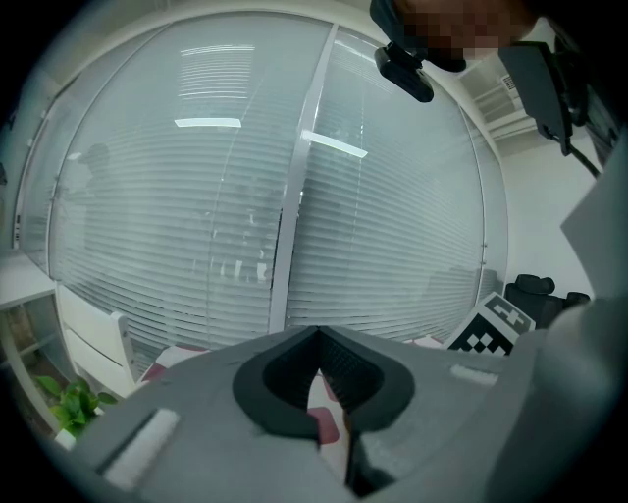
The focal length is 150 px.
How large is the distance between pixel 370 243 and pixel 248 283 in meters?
0.31

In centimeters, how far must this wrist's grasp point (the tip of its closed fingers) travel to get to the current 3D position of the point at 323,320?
27.1

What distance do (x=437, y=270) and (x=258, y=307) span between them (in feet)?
1.98

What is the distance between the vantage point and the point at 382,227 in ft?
1.26

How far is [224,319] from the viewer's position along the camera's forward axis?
0.29 meters

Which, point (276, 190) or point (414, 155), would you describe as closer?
point (276, 190)

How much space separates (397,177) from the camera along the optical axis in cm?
39.4

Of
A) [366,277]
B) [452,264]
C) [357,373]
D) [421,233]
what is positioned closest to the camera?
[357,373]

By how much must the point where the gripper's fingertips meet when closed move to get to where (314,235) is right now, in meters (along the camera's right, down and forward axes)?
(-0.009, -0.091, 0.228)

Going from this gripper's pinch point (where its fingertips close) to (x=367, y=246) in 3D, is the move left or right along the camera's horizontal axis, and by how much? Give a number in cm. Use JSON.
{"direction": "right", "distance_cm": 12.9}

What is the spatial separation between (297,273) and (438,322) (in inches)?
24.78

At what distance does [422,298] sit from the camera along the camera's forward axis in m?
0.44

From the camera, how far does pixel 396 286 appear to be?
409 millimetres

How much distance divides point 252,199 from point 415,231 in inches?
18.69

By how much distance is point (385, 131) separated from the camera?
37.7 cm

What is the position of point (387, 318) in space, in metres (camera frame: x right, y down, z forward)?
(0.220, 0.205, 0.405)

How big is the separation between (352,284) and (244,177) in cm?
36.1

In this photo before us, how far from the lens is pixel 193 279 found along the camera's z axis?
26.8cm

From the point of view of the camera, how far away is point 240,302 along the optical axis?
0.30 metres

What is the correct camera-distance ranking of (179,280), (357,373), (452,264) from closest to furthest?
1. (357,373)
2. (179,280)
3. (452,264)

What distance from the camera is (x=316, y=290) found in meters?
0.34

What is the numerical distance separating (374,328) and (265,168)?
1.686 ft

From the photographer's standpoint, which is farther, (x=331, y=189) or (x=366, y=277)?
(x=366, y=277)

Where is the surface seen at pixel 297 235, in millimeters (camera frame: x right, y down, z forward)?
(-39, -37, 327)

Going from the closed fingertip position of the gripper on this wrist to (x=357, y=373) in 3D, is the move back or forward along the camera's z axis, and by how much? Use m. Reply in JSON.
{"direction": "back", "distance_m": 0.048}

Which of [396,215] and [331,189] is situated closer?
[331,189]

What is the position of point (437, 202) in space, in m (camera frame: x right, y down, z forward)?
(0.455, -0.183, 0.445)
